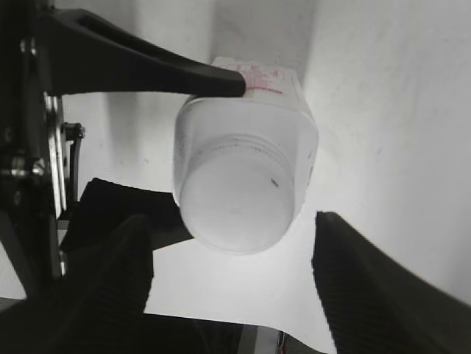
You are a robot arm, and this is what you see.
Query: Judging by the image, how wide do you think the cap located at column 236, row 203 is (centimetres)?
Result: Maybe 3.8 centimetres.
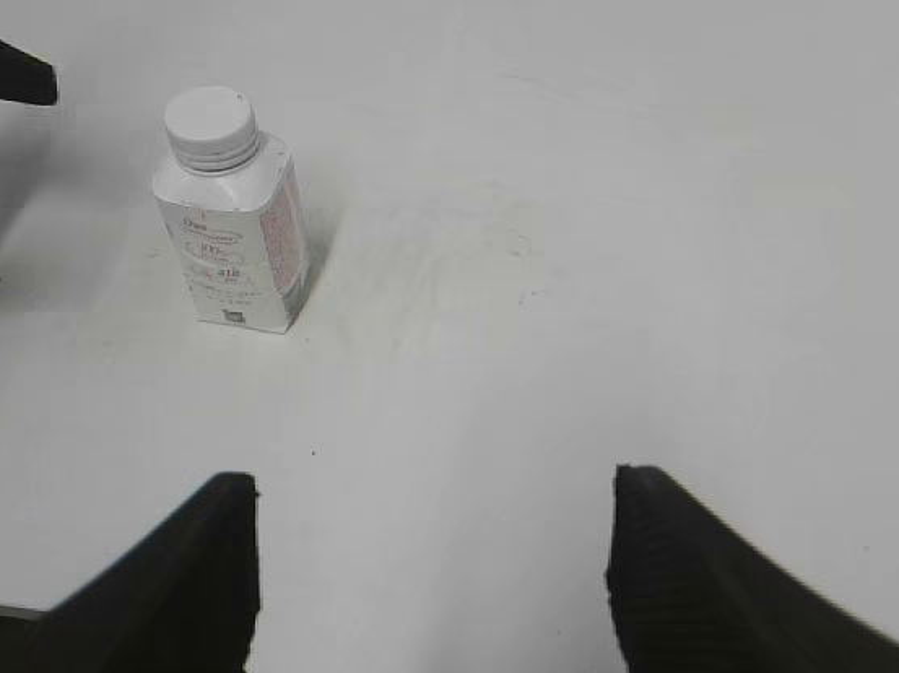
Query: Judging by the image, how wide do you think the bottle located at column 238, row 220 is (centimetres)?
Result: Maybe 6.4 centimetres.
